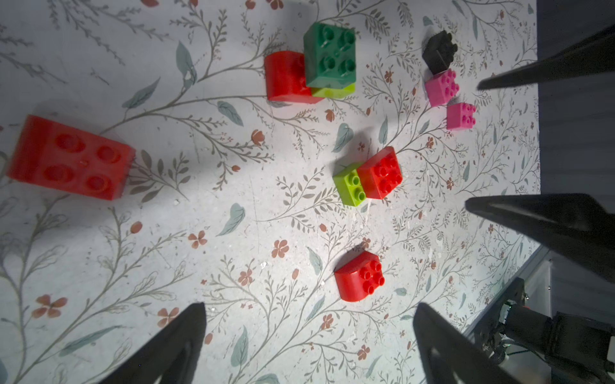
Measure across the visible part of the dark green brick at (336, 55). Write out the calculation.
Actual size ≈ 3.5 cm
Edge pixels: (304, 56), (355, 55)
Size in pixels = √((355 − 304)² + (56 − 55)²) = 51 px
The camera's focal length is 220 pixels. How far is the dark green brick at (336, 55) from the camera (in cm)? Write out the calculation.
Distance from the camera = focal length × actual size ÷ size in pixels = 220 × 3.5 ÷ 51 = 15.1 cm
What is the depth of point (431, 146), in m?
0.298
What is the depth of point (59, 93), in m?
0.124
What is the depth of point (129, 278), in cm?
14.4
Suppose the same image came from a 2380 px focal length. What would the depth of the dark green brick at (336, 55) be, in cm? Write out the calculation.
Distance from the camera = focal length × actual size ÷ size in pixels = 2380 × 3.5 ÷ 51 = 163.3 cm
